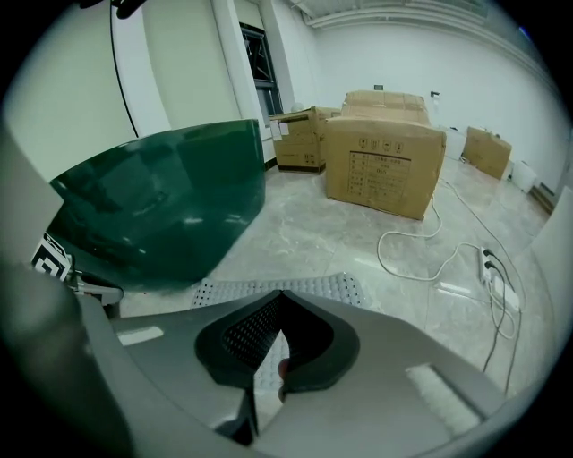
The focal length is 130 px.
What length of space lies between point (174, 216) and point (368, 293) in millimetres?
689

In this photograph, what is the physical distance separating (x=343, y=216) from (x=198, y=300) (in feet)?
2.596

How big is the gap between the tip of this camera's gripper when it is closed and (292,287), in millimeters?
394

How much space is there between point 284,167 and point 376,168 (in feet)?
3.069

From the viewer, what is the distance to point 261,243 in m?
0.654

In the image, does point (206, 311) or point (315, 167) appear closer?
point (206, 311)

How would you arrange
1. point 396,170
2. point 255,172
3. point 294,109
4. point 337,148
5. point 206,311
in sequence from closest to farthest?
point 206,311, point 396,170, point 337,148, point 255,172, point 294,109

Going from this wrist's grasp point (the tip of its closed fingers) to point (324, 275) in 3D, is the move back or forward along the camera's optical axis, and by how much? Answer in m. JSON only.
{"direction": "forward", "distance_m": 0.370}

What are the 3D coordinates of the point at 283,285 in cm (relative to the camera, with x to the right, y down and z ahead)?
(-0.5, 21.6, 47.6)

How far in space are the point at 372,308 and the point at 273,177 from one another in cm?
123.6

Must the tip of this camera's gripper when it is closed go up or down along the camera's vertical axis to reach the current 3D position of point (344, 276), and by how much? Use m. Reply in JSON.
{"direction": "down", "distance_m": 0.125}

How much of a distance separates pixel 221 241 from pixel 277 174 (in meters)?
0.944

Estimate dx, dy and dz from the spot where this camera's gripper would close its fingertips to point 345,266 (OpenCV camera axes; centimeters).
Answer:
(24.0, 9.7, 38.0)

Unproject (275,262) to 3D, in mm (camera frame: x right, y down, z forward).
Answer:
(-40, 150, 562)

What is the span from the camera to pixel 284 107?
1.583m

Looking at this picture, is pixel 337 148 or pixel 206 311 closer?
pixel 206 311

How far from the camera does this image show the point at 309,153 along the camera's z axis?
1043 millimetres

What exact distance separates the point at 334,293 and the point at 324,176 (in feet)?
3.086

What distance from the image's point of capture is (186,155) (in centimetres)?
33.8

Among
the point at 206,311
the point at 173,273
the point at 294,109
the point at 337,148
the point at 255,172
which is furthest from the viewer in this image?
the point at 294,109

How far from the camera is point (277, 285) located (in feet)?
1.574

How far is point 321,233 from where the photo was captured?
0.634 m

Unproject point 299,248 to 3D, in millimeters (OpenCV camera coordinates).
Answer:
(66, 93, 595)

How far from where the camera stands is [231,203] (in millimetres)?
595

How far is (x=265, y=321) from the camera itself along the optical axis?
0.087 metres

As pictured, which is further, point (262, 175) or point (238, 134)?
point (262, 175)

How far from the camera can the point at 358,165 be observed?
0.583 metres
